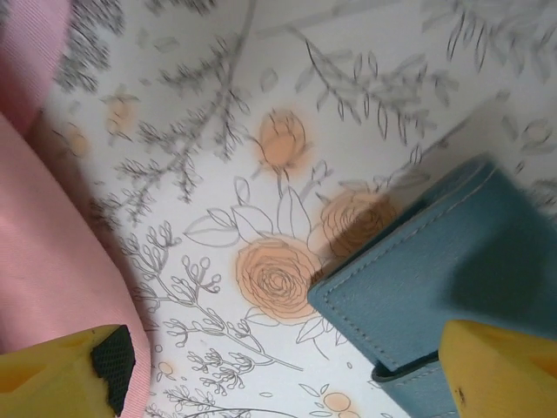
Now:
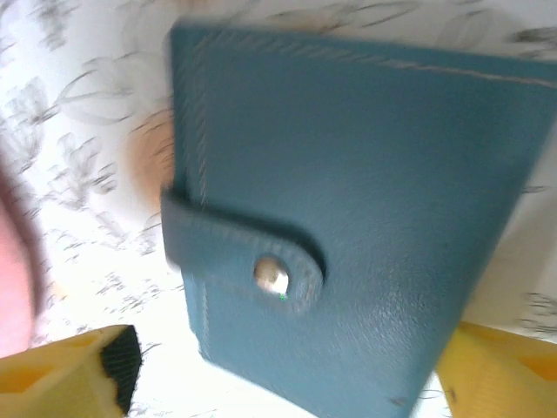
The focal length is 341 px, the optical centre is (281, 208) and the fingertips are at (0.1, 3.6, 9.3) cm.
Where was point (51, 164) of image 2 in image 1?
[171, 276]
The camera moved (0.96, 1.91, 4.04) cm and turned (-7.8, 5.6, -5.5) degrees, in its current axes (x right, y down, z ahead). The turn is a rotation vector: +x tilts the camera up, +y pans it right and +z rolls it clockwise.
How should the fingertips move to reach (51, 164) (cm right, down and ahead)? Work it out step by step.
In image 1: (171, 276)
Lens distortion: small
Without the rotation = (171, 276) rotated by (7.8, -5.6, 5.5) degrees = (131, 218)
Parallax in x = 131 − 51 = 80 px
Pixels from centre = 131 − 281 = -150 px
Depth = (focal length × move right − pixels from centre × move ahead) ÷ parallax = (341 × 0.96 − (-150) × 4.04) ÷ 80 = (327.36 − (-606)) ÷ 80 = 933.36 ÷ 80 = 11.7 cm
Right of the camera = (x − centre x) × depth ÷ focal length = (51 − 281) × 11.7 ÷ 341 = -7.9 cm
Down from the camera = (y − centre y) × depth ÷ focal length = (164 − 208) × 11.7 ÷ 341 = -1.5 cm
From the fingertips = (right, down, depth) − fingertips = (-7.9, -1.5, 11.7) − (0.1, 3.6, 9.3) = (-8.0, -5.1, 2.4) cm
If I closed now, would that point be between the fingertips? no
